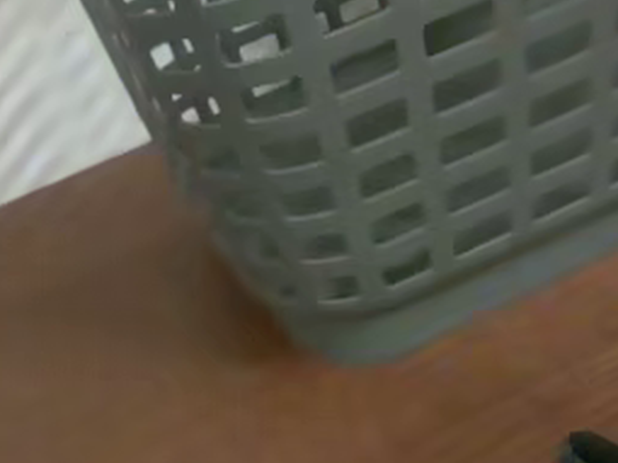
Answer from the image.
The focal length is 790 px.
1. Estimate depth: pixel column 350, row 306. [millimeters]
326 mm
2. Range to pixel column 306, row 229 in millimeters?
297 mm
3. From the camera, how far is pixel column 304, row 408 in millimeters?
346 mm
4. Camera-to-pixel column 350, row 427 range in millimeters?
332 mm
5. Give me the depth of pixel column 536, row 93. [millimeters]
297 mm
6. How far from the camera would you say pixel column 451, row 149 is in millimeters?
302 mm
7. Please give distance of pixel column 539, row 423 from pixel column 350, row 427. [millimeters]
71 mm
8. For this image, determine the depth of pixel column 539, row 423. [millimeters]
316 mm
